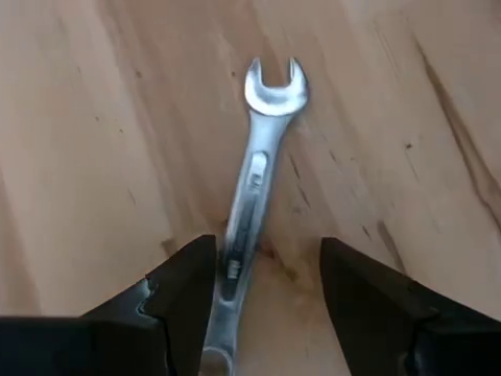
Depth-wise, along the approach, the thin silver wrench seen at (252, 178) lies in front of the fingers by 10 mm.
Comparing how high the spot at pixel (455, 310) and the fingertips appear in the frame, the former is lower.
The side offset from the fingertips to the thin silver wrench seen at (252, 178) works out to 6 mm to the left.
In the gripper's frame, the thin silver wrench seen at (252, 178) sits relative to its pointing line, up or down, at 20 mm up.
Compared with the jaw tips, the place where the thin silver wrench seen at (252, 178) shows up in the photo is higher.
